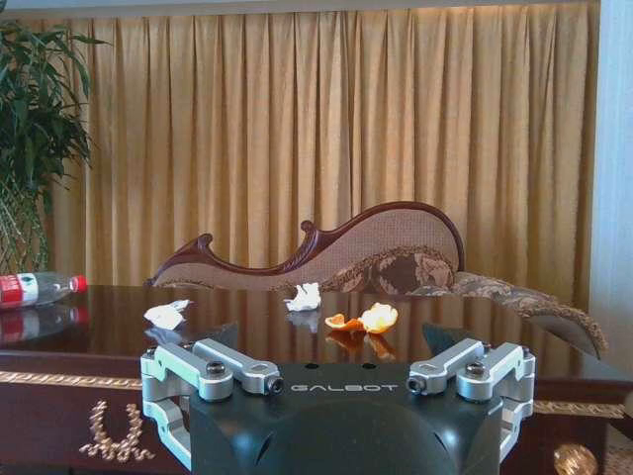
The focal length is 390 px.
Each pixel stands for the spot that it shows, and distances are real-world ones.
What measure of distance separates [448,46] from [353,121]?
2.594 feet

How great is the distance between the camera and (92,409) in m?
0.48

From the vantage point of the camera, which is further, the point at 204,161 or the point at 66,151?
the point at 204,161

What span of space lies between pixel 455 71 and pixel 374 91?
543 millimetres

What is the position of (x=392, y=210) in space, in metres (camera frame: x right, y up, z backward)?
(0.416, 0.153, -2.013)

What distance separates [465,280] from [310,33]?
1891mm

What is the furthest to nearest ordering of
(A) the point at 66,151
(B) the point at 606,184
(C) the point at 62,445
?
(A) the point at 66,151, (B) the point at 606,184, (C) the point at 62,445

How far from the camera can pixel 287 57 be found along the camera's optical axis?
8.417ft

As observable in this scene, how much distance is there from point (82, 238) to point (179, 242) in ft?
2.31

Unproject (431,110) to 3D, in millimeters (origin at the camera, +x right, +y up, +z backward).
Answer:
(784, 849, -2527)

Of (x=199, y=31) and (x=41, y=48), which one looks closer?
(x=41, y=48)

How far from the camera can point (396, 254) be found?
1769mm

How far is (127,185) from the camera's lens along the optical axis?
2690mm

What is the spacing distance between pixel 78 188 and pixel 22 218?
699mm

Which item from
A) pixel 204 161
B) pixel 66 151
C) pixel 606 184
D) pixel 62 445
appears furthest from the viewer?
pixel 204 161

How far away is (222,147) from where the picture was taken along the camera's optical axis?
8.650 ft

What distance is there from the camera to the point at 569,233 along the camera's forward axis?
2465 millimetres

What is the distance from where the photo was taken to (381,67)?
100.24 inches

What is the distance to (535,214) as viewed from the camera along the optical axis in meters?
2.51

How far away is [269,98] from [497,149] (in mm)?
1538

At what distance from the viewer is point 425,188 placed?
8.358 ft

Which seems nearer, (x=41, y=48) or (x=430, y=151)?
(x=41, y=48)

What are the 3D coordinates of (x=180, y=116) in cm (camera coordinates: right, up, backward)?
(-90.3, 84.7, -264.1)
